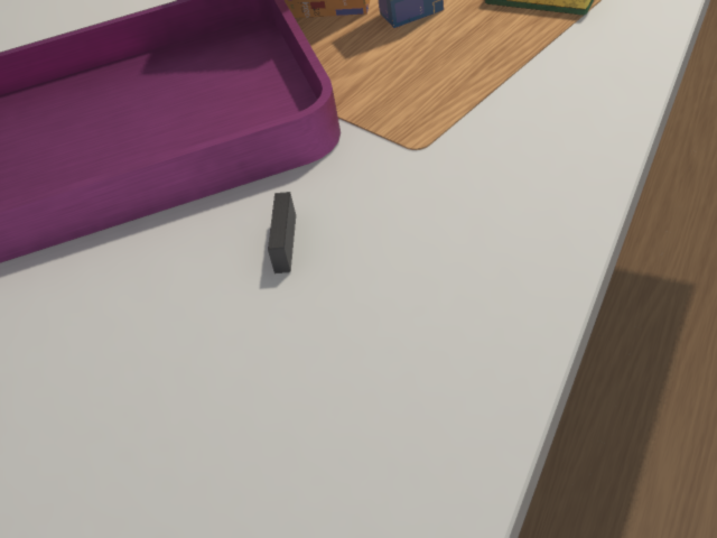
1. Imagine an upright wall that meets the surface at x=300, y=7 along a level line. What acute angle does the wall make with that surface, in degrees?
0
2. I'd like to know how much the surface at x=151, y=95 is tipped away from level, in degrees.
0
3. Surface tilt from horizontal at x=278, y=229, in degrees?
0
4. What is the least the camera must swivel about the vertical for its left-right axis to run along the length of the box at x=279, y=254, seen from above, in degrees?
89
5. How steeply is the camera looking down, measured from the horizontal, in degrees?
45
